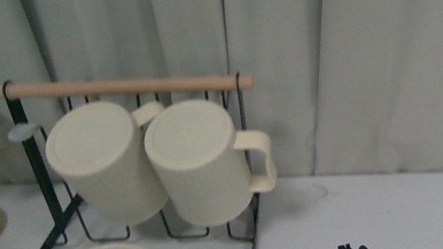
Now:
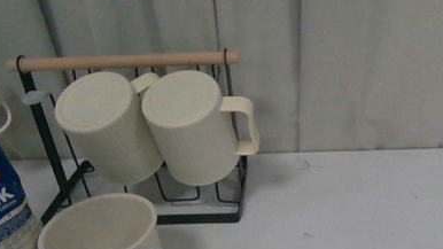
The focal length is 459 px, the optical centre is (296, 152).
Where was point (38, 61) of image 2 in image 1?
[27, 87]
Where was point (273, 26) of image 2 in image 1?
[290, 44]
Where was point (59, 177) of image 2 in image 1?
[53, 210]
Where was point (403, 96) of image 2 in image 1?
[431, 118]
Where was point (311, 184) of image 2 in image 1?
[330, 215]
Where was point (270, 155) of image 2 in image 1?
[284, 180]
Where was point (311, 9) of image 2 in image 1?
[333, 26]
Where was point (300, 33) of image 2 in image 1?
[319, 51]
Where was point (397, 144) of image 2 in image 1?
[422, 166]
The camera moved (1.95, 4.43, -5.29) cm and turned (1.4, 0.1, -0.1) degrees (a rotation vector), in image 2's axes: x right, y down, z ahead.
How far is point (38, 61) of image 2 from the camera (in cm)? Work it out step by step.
Same point in image 1: (27, 87)
Lens distortion: small
With the camera's turn undone = (27, 87) rotated by (-1.4, -0.1, 0.1) degrees = (27, 98)
Parallax in y = 98 − 61 = 37 px
Pixels from centre = 98 − 152 = -54 px
Depth = (focal length × move down − pixels from centre × move ahead) ÷ parallax = (459 × 4.43 − (-54) × (-5.29)) ÷ 37 = (2033.37 − 285.66) ÷ 37 = 1747.71 ÷ 37 = 47.2 cm
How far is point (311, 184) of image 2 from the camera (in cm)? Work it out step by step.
Same point in image 1: (330, 215)
Lens distortion: small
With the camera's turn undone = (330, 215) rotated by (-1.4, -0.1, 0.1) degrees = (329, 227)
Parallax in y = 227 − 184 = 43 px
Pixels from centre = 227 − 152 = 75 px
Depth = (focal length × move down − pixels from centre × move ahead) ÷ parallax = (459 × 4.43 − 75 × (-5.29)) ÷ 43 = (2033.37 − (-396.75)) ÷ 43 = 2430.12 ÷ 43 = 56.5 cm
